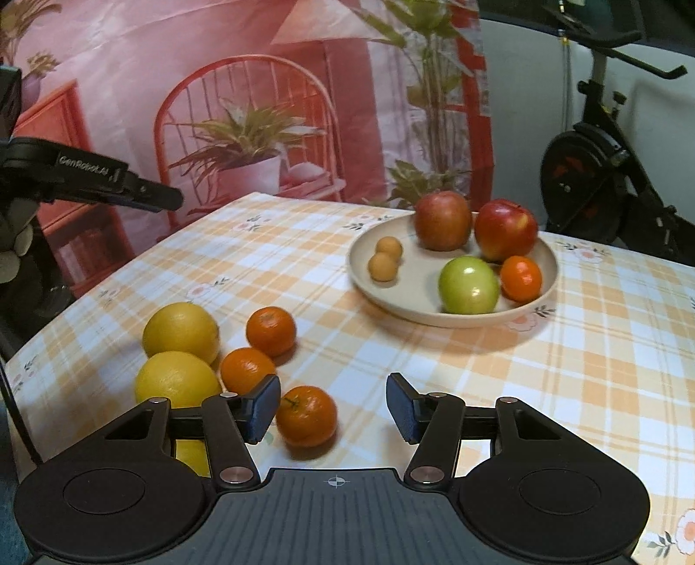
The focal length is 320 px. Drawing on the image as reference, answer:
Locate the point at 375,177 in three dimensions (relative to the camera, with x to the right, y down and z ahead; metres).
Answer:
(0.110, -0.320, 0.777)

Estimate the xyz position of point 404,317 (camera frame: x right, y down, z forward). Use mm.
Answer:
(57, 11, 252)

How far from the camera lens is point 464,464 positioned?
0.143 m

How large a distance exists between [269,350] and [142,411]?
0.497 feet

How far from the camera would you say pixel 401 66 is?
2.062ft

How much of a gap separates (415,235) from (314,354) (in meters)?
0.188

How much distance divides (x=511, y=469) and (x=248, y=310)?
27.0 cm

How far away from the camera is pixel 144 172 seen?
0.572 m

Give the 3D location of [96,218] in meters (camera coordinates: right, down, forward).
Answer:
(-0.525, -0.190, 0.564)

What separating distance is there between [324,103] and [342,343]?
24.34 inches

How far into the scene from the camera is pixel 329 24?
1.716 feet

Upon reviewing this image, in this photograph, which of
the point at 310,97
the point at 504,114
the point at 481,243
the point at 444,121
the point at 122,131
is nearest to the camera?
the point at 481,243

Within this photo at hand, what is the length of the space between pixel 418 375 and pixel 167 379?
15.5 centimetres

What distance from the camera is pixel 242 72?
1.748ft

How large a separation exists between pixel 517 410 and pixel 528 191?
1538 mm

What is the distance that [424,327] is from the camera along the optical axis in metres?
0.240

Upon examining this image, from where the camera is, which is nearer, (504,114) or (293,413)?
(293,413)

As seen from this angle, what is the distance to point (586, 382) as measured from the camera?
0.163 meters

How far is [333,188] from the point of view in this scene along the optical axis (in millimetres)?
755

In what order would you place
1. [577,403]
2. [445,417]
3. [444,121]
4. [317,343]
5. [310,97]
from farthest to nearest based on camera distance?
[444,121] → [310,97] → [317,343] → [577,403] → [445,417]

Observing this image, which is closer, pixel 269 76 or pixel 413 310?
pixel 413 310

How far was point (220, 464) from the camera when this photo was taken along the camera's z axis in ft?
0.198

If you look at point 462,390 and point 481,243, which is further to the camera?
point 481,243
